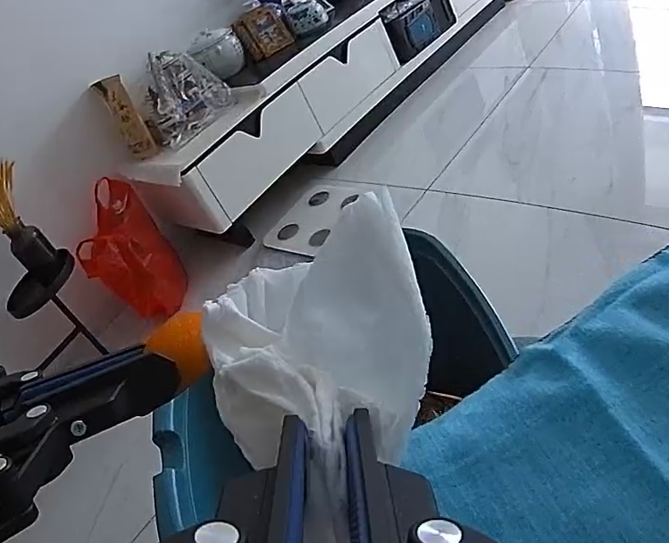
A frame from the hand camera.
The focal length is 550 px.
**Okay, the spot at (2, 456) versus the spot at (496, 7): which one's closer to the camera?**
the spot at (2, 456)

**What's the distance to the spot at (525, 158) from the camera position? A rough figure will do. Say it as you would aloud.**
one hundred fifty-two centimetres

**Quick one: depth of the spot at (614, 135)? A rough figure will do. Say it as you would aloud.**
one hundred forty-four centimetres

**How far away does the spot at (68, 148) sit from the point where this was shot? A rough figure will do. Say it as you would aloud.**
one hundred fifty-eight centimetres

**How far into the scene is the spot at (555, 295), counting from the camera? A rough figure will do. Say it as you would aloud.**
one hundred twelve centimetres

**the depth at the spot at (580, 12)? A rough figure will do. Say it as you would aloud.**
two hundred eighteen centimetres

